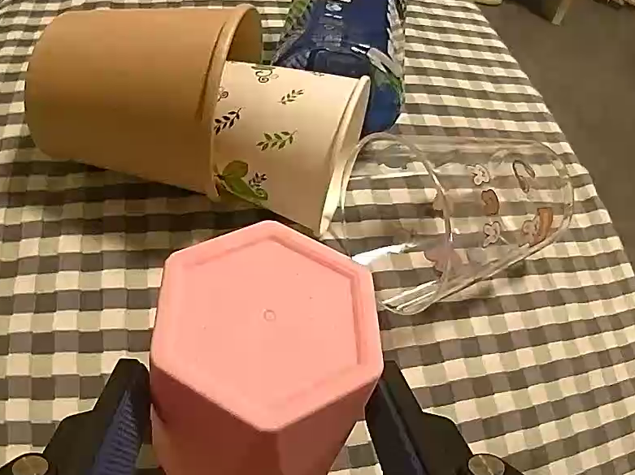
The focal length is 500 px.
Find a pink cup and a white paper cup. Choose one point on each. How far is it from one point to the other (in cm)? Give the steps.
Pink cup: pixel (267, 347), depth ~ 9.9 cm
White paper cup: pixel (284, 127), depth ~ 18.7 cm
Offset in the image plane ~ 6.6 cm
Depth offset = 18.7 - 9.9 = 8.8 cm
Straight-line distance = sqrt(offset in the image plane**2 + depth offset**2) = sqrt(6.6**2 + 8.8**2) = 11.0 cm
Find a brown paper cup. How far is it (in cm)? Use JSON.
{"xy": [122, 86], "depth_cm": 18.1}
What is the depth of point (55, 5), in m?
0.32
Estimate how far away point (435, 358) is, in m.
0.20
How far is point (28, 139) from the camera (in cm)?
24.7
